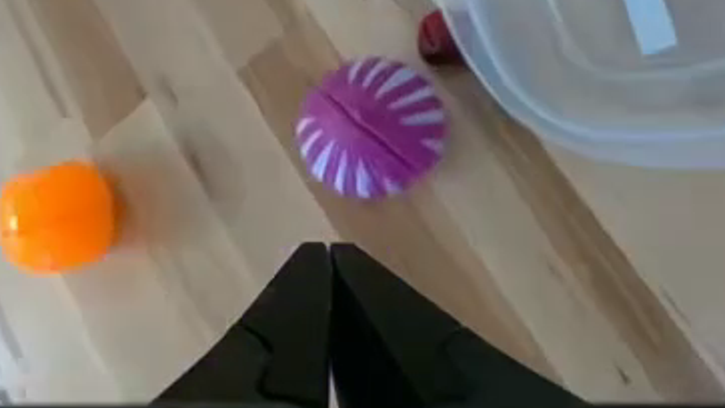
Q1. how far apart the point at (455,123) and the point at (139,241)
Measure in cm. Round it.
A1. 16 centimeters.

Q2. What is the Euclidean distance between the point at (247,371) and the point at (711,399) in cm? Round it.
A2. 23 centimeters.

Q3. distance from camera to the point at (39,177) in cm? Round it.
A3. 27 centimeters.

